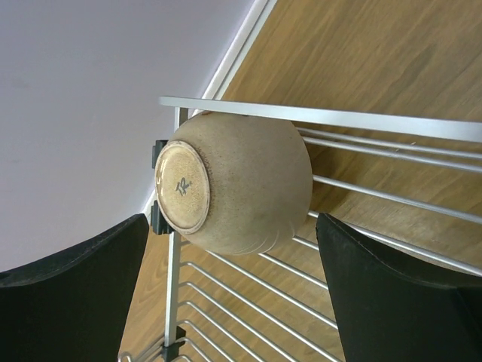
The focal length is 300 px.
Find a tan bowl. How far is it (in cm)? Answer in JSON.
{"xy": [235, 177], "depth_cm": 16.8}
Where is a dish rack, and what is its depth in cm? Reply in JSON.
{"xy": [166, 347], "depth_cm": 30.5}
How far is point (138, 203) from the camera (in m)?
0.440
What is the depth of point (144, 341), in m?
0.496
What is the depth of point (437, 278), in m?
0.068
